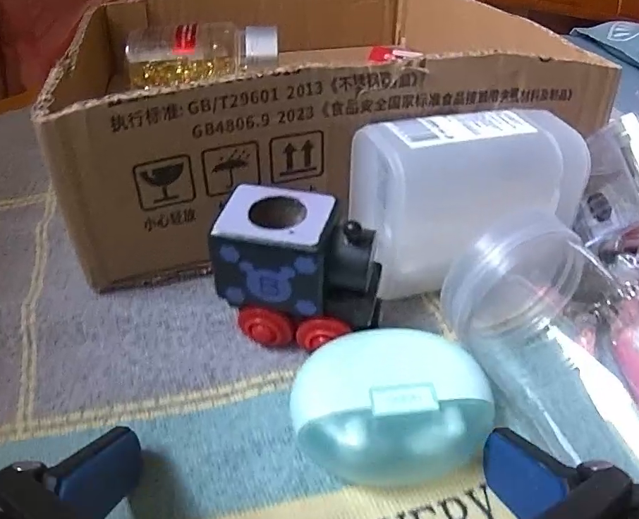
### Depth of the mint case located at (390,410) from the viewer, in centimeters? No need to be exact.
Its depth is about 13 centimeters.

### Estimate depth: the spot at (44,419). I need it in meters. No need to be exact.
I'd say 0.15 meters.

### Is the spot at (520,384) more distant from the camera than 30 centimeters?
No

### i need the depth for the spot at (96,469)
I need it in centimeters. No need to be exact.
The camera is 11 centimeters from the spot at (96,469).

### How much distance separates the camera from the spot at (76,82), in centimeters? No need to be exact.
Close to 21 centimeters.

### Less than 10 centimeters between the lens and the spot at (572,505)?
Yes

